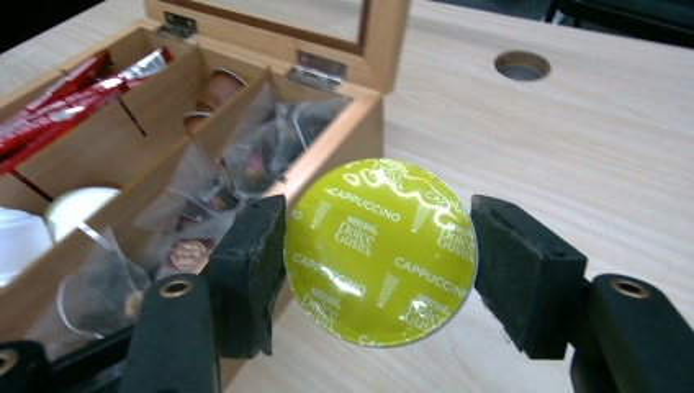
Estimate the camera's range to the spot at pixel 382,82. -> About 0.206 m.
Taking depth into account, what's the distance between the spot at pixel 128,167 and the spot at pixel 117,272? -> Straight line: 0.109 m.
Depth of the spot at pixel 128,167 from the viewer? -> Depth: 0.248 m.
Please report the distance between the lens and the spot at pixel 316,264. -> The spot at pixel 316,264 sits about 0.084 m away.
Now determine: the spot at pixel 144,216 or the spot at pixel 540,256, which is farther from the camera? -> The spot at pixel 144,216, it's more distant.
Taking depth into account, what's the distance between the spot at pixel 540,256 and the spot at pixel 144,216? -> My estimate is 0.190 m.
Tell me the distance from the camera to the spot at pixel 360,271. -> Roughly 0.082 m.
